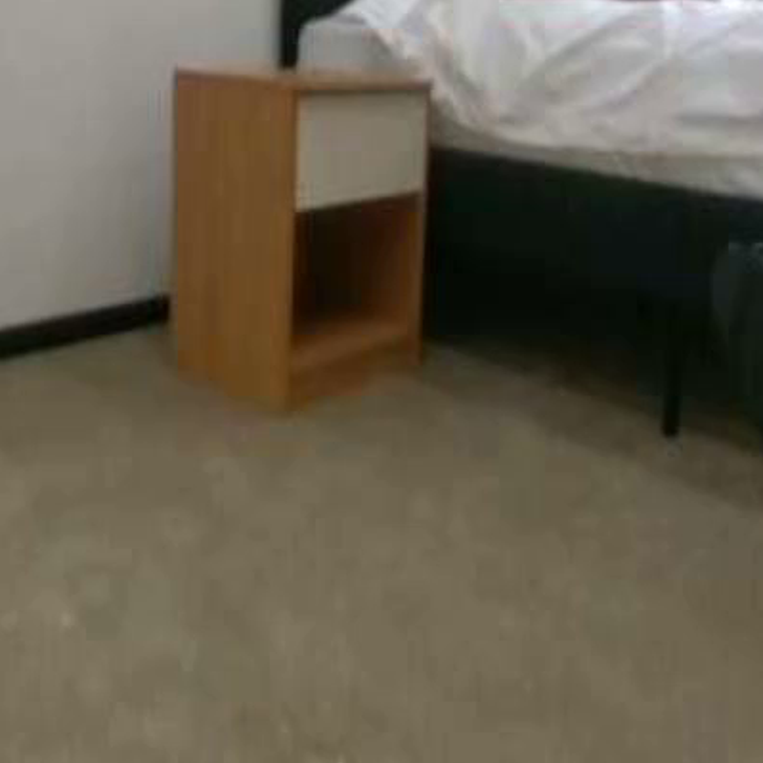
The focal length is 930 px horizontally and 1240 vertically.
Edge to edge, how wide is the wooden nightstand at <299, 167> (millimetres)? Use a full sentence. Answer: The true width of the wooden nightstand at <299, 167> is 477 millimetres.
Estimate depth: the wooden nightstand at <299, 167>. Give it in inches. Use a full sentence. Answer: The camera is separated from the wooden nightstand at <299, 167> by 60.1 inches.
